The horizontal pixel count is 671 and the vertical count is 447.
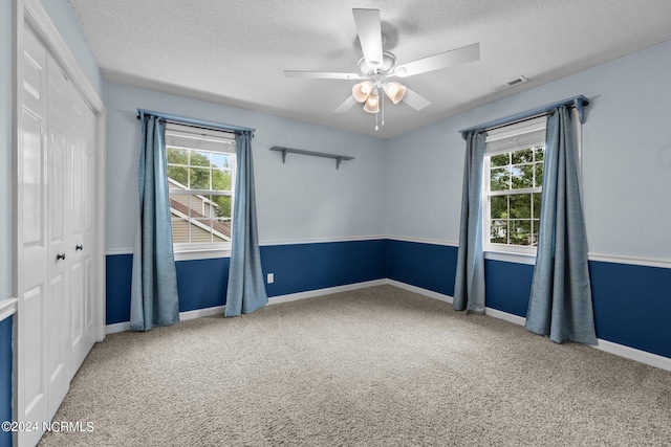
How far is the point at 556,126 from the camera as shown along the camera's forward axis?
2.73 meters

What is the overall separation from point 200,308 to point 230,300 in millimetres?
352

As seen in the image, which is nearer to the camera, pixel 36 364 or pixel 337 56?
pixel 36 364

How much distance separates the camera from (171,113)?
10.4 ft

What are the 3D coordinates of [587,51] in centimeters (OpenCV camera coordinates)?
(204, -139, 234)

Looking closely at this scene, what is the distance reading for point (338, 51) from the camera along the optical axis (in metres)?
2.33

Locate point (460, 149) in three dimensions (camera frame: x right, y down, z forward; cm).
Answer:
(162, -96, 374)

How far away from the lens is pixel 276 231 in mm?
3885

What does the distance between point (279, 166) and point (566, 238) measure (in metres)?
3.27

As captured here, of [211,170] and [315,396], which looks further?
[211,170]

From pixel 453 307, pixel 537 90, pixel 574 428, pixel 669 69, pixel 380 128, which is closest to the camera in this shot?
pixel 574 428

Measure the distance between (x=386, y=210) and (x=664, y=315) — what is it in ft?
10.9

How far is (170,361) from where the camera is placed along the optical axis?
2.32 m

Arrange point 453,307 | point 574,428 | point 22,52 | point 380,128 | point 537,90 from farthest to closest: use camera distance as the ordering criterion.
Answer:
point 380,128
point 453,307
point 537,90
point 574,428
point 22,52

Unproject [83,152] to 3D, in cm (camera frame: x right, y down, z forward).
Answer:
(-197, -56, 226)

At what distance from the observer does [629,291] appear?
2406mm

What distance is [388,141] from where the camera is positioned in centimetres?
489

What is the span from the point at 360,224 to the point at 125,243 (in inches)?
121

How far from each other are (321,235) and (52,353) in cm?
302

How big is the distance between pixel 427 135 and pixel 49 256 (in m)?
4.17

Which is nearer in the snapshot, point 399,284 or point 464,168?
point 464,168

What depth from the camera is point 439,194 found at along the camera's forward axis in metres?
4.03

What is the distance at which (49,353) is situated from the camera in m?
1.63
